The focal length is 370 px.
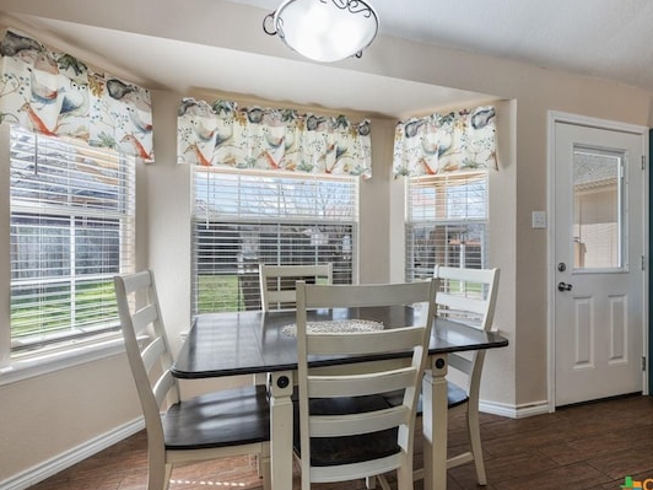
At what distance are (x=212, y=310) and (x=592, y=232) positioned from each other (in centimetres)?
276

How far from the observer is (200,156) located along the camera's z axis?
93.8 inches

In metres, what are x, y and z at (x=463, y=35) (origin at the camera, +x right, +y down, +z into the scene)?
(0.82, -1.26, 2.19)

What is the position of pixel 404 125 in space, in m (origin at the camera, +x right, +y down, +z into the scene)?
(0.59, -0.89, 2.74)

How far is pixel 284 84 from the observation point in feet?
7.52

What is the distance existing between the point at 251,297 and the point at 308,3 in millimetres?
1859

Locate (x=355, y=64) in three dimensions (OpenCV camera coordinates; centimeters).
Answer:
(17, -103, 211)

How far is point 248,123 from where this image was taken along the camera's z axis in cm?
247

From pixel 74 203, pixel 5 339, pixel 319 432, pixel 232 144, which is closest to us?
pixel 319 432

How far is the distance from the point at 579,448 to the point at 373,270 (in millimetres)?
1636

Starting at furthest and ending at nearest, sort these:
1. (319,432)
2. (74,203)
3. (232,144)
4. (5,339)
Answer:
(232,144) → (74,203) → (5,339) → (319,432)

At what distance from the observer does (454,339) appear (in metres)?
1.44

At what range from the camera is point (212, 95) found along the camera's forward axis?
2.46m

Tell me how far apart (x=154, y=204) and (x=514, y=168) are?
2.39 metres

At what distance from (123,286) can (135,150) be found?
126 cm

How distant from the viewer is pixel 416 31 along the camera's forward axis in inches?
84.9

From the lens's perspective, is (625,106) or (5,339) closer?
(5,339)

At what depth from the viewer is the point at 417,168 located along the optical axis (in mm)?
2641

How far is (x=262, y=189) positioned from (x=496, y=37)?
1773 millimetres

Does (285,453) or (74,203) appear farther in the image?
(74,203)

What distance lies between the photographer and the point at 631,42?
230 cm

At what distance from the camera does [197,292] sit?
2.50 metres
